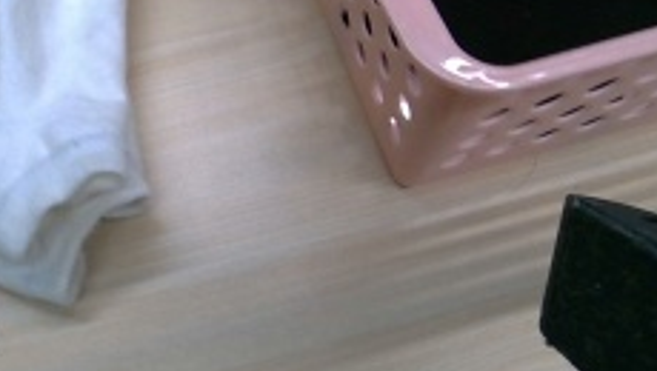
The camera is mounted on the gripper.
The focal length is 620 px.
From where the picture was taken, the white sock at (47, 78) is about 18.8 centimetres away.
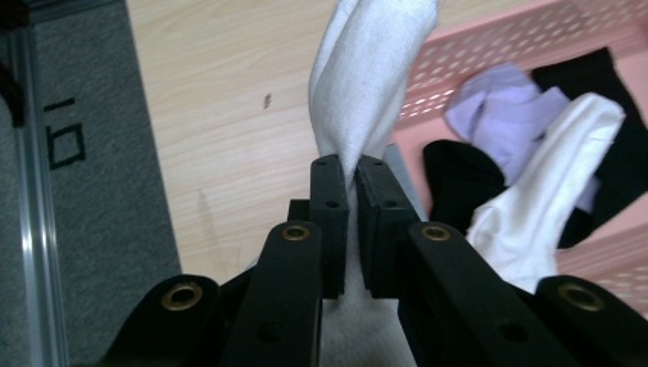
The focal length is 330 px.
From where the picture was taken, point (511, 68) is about 29.3 centimetres away.
